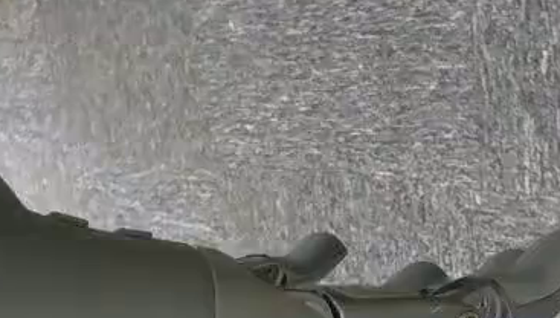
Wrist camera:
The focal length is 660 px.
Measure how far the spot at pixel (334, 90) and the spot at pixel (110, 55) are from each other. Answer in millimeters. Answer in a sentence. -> Between the spot at pixel (334, 90) and the spot at pixel (110, 55), the distance is 480 mm.
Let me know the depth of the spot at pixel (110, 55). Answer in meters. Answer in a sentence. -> In this image, the depth of the spot at pixel (110, 55) is roughly 1.107 m.
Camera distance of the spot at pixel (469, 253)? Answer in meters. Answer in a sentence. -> The spot at pixel (469, 253) appears at a camera distance of 0.661 m.
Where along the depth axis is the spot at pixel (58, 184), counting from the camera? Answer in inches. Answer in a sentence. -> Measured from the camera, the spot at pixel (58, 184) is 53.2 in away.
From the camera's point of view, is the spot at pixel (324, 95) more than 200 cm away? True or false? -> false
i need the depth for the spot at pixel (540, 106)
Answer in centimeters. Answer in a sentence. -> In camera coordinates, the spot at pixel (540, 106) has a depth of 57.1 cm.
